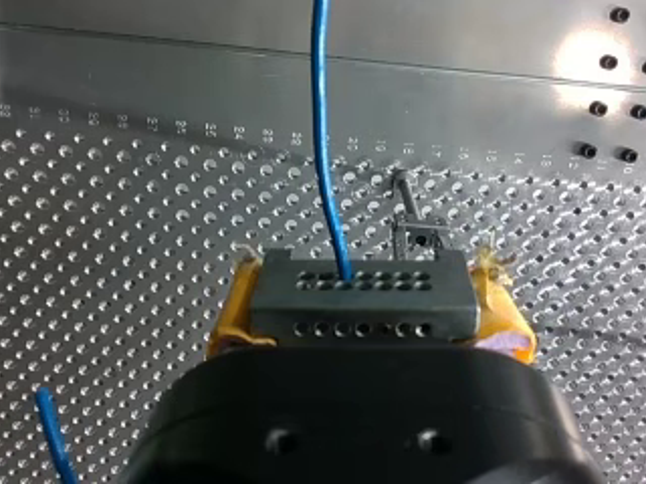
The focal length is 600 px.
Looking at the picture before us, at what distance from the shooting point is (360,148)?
0.432 metres

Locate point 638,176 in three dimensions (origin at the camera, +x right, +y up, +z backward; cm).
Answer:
(23.0, 4.8, -43.0)

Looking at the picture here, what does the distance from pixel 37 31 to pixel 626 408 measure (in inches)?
21.05

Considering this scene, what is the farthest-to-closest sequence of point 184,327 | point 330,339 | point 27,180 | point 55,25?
point 184,327
point 27,180
point 55,25
point 330,339

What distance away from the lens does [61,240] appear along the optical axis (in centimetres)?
46.8

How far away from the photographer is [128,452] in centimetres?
53.7

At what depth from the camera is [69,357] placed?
50.7cm

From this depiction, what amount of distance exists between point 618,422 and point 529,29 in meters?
0.339

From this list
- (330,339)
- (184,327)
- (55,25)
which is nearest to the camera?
(330,339)

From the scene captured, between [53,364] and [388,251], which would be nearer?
[388,251]

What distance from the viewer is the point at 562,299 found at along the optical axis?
46.8 centimetres

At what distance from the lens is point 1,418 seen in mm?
528

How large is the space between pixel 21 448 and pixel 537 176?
487mm

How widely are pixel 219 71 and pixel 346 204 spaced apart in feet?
0.420

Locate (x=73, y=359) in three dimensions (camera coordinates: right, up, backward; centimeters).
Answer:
(-20.2, -9.6, -50.8)

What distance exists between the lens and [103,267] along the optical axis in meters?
0.473

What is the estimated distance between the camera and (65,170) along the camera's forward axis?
1.462 ft

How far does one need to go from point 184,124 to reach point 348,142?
0.376ft

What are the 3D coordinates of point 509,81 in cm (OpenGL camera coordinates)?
(12.8, 11.0, -41.0)

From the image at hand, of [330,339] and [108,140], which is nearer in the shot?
[330,339]

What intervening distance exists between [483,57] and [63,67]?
28.2cm

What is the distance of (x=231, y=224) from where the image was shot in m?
0.457

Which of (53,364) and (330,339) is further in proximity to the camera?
(53,364)
